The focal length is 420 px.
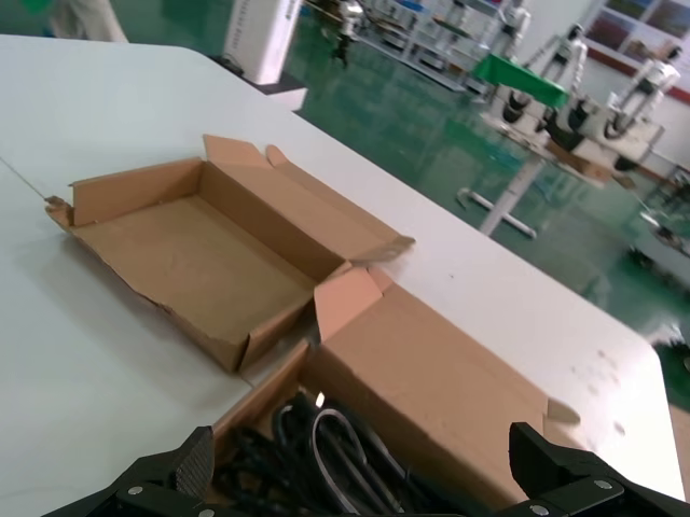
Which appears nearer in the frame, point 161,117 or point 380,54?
point 161,117

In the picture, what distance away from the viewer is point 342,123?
3140 mm

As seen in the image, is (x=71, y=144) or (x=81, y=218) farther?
(x=71, y=144)

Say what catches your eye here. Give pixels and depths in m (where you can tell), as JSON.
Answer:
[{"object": "empty box", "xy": [183, 259], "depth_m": 0.456}, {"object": "cords", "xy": [329, 463]}]

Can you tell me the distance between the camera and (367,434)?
0.327 metres

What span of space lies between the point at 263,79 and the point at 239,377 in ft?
6.860

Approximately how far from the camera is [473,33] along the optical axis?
15.127 ft

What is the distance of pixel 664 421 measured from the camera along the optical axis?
1.833 ft

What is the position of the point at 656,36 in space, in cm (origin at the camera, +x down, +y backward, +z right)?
(-229.9, -427.3, 316.5)

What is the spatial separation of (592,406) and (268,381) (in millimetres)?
433

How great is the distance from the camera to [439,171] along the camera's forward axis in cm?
304.9

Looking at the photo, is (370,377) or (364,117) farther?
(364,117)

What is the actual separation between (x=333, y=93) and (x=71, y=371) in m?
3.651

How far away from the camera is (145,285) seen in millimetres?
406

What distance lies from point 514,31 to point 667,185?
227.6 centimetres

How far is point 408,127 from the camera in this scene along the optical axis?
360.9cm

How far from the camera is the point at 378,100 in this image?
12.691ft

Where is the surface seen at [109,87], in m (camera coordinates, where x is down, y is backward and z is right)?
(-0.291, -0.702, -0.399)
